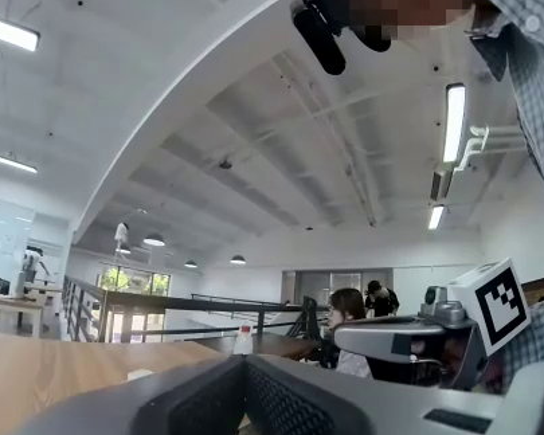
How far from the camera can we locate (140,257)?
547.9 centimetres

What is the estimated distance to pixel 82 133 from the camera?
2.829 m

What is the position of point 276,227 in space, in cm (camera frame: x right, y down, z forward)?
(14.4, 34.2, 704.2)

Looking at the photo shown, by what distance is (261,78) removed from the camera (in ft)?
7.883

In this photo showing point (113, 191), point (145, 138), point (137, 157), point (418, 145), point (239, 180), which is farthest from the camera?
point (239, 180)

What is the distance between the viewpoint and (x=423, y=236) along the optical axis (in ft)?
16.643

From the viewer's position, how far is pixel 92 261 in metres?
4.741

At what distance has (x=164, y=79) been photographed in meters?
2.304

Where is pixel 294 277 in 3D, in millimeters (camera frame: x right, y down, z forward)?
(805, 2012, 6679)

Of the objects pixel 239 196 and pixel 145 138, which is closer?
pixel 145 138

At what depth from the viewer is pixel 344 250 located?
6.057 metres

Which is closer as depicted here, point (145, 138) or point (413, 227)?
point (145, 138)

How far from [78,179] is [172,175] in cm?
274.4

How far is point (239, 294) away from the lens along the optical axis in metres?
6.184

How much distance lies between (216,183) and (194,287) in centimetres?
351.4

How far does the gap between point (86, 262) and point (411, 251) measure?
958.7 cm

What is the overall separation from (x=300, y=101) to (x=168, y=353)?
2784 millimetres

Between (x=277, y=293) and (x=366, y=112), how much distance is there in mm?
5368

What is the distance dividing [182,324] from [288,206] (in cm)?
570.7

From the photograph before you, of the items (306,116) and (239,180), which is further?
(239,180)

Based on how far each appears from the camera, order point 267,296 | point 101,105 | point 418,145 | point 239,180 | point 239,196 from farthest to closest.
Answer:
point 267,296 → point 239,196 → point 239,180 → point 418,145 → point 101,105

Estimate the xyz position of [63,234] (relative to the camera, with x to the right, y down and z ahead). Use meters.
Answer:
(-5.068, 0.167, 3.496)

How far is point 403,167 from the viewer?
3.562 meters
